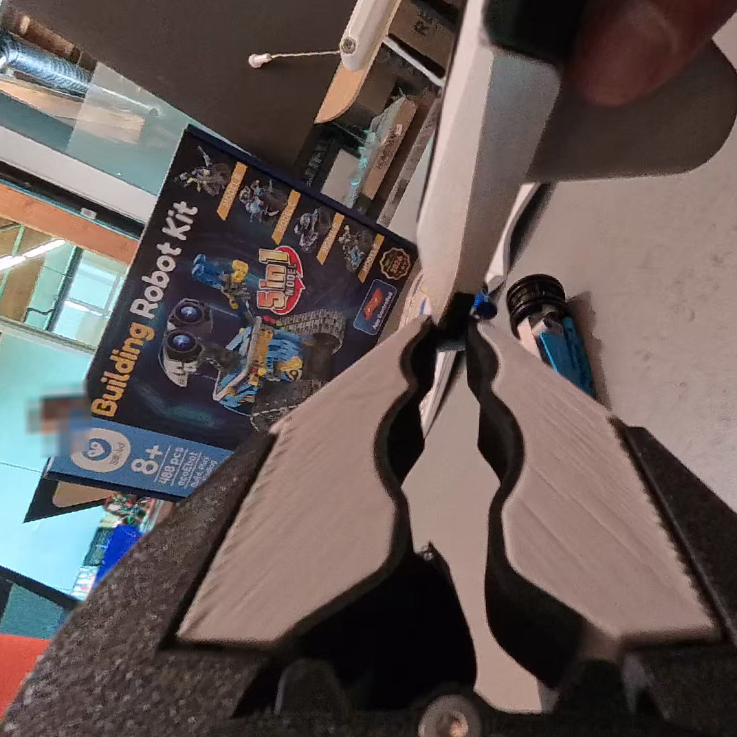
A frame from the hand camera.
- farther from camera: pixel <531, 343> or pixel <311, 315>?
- pixel <311, 315>
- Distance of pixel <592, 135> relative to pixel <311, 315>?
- 449 mm
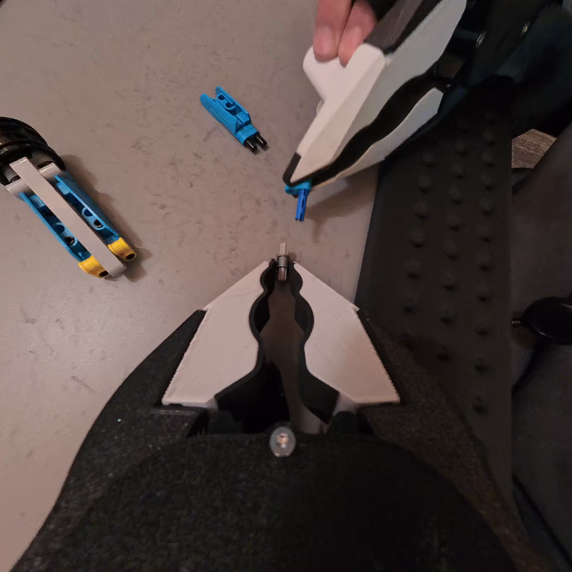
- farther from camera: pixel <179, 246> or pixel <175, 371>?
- pixel <179, 246>
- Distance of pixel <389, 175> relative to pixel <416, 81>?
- 53 mm
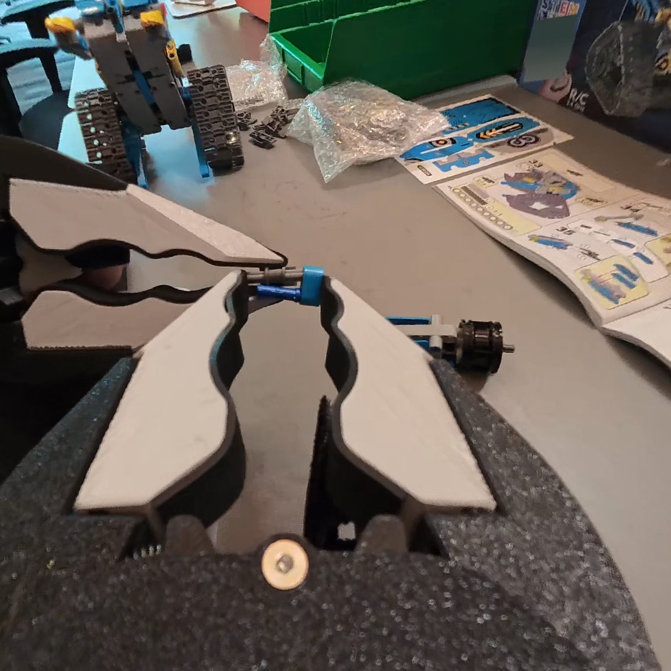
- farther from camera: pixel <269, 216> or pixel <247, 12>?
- pixel <247, 12>
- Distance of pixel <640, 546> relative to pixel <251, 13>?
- 955 mm
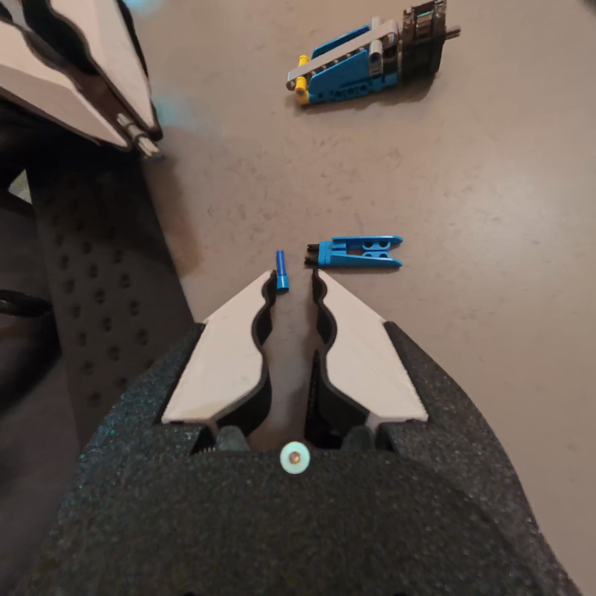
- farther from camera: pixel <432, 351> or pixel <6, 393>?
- pixel <6, 393>
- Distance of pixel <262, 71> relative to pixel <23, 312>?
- 259 mm
